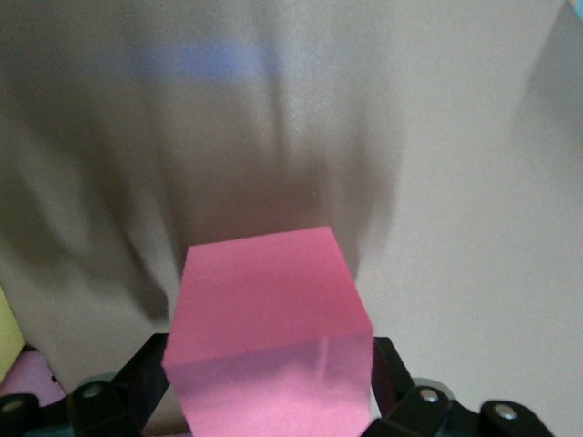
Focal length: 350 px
gap fingertips the pinkish-red block at pixel (268, 310): 7 centimetres
